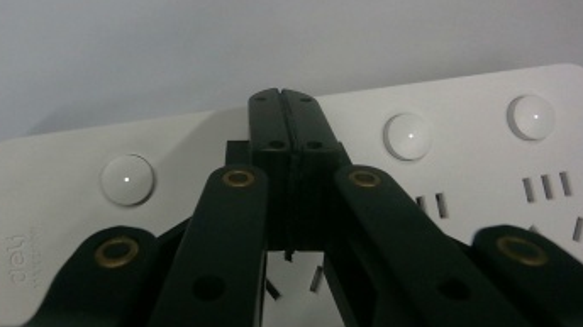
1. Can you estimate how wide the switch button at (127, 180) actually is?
1.4 cm.
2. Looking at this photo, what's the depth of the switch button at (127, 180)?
10.6 cm.
